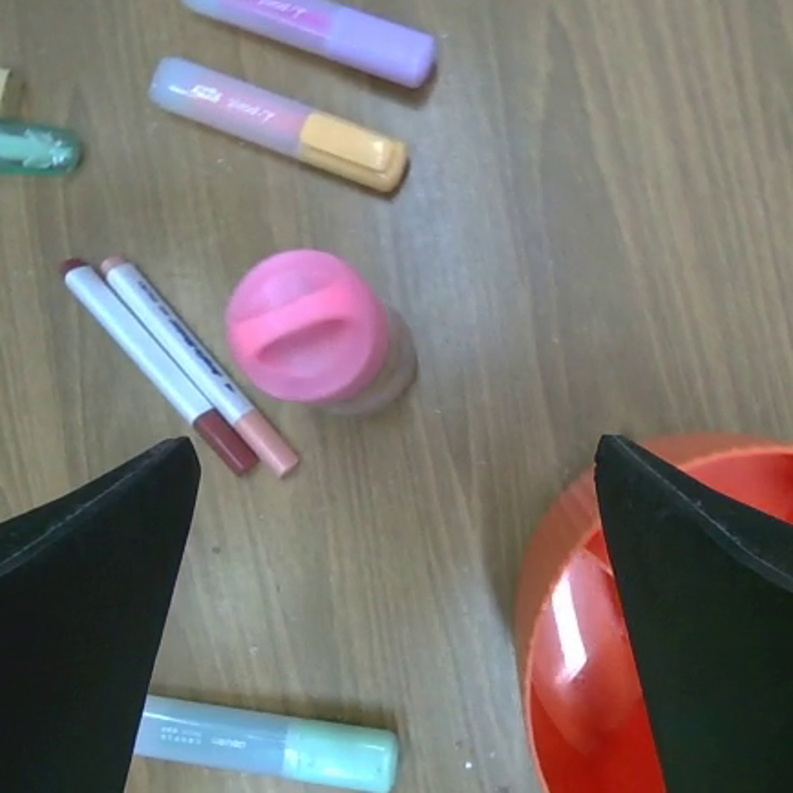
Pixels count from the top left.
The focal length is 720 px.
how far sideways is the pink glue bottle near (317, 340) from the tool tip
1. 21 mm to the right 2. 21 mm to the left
2.

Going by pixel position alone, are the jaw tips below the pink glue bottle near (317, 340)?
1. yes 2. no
1.

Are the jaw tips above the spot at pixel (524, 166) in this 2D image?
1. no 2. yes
1.

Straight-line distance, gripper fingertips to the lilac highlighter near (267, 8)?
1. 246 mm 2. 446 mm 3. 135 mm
1.

